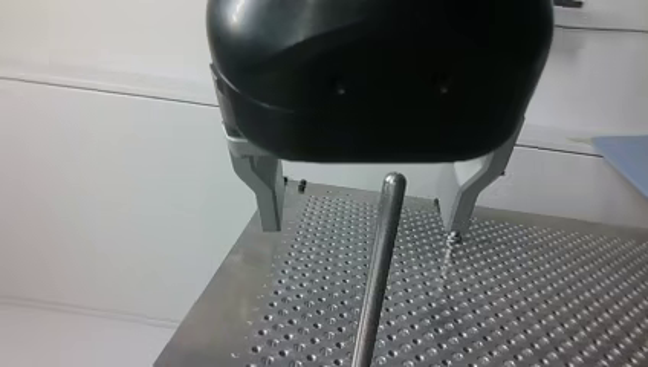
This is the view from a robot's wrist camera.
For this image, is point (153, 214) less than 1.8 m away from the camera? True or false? True.
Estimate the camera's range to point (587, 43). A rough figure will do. About 1.3 m.
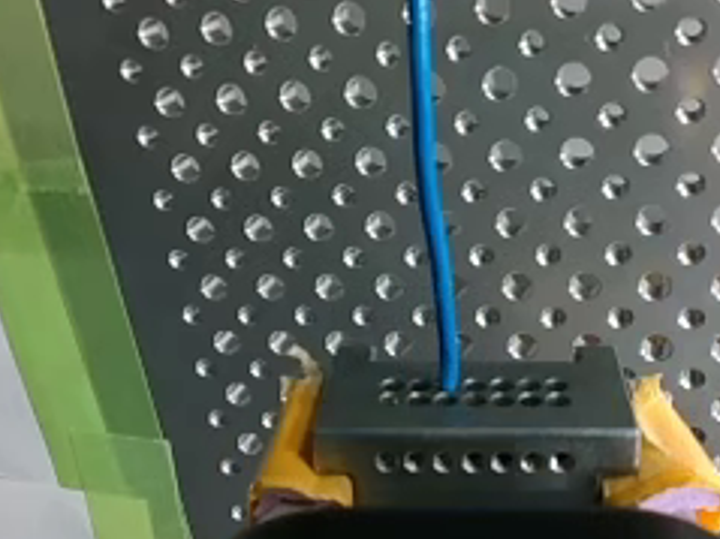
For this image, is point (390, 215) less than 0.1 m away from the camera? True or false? False.
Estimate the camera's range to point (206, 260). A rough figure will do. About 0.3 m.
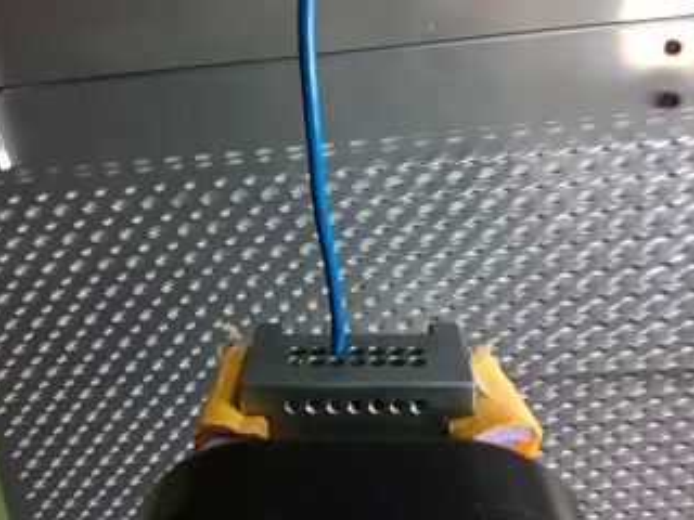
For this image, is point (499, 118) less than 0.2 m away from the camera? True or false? False.
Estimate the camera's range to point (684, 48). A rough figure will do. About 0.4 m.
